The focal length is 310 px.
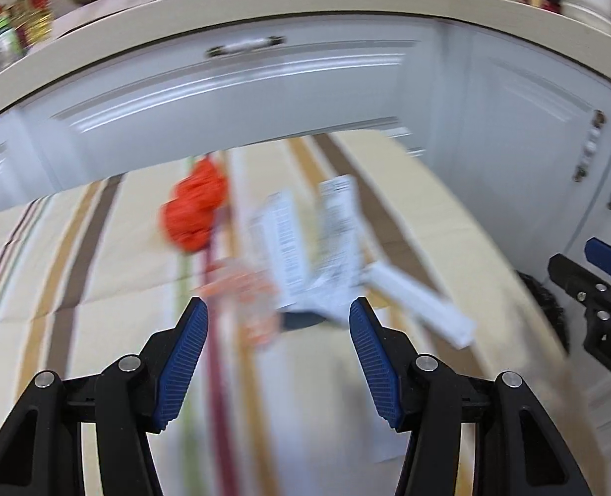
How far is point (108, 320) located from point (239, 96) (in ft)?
1.294

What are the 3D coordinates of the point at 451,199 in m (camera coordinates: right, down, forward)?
(0.148, -0.046, 0.281)

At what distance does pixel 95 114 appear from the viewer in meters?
0.368

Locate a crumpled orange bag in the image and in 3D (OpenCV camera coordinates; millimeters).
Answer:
(195,213), at (-90, -28, 238)

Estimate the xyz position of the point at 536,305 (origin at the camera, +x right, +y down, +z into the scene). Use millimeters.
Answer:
(187, 49, 192)

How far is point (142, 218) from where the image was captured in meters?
0.286

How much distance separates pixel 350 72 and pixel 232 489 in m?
0.581

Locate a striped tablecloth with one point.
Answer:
(6, 305)

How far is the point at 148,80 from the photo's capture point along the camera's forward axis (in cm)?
36.7

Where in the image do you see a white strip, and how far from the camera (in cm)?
(418, 300), 19.9 cm

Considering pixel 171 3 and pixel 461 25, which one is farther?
pixel 461 25

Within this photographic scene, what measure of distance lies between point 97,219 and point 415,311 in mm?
335

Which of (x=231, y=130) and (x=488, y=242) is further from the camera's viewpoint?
(x=231, y=130)

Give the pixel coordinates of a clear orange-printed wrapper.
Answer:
[249,300]

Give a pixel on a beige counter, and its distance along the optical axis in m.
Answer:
[279, 3], 0.341 m

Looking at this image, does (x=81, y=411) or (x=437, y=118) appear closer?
(x=81, y=411)

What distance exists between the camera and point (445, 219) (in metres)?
0.261

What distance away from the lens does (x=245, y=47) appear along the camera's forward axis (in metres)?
0.369

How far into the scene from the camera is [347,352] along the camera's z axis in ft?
0.598

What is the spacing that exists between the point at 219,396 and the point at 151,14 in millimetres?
455

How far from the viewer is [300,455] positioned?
0.139m

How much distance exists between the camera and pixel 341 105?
522mm
